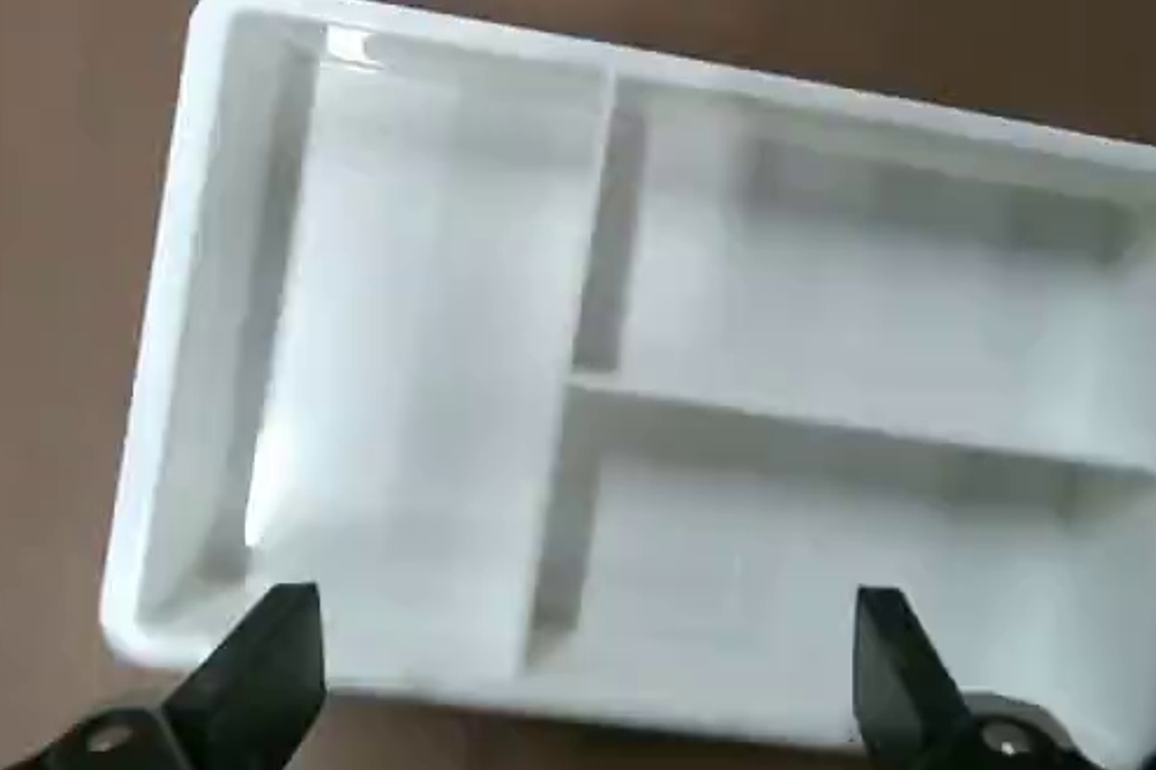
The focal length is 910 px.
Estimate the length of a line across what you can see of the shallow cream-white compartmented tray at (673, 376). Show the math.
Real span ≈ 14.6 cm
Opposite edges: (622, 723), (731, 67)
Apparent span = √((731 - 622)² + (723 - 67)²) = 665 px
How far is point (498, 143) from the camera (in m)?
0.222
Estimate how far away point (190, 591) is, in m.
0.204
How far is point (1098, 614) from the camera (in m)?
0.223
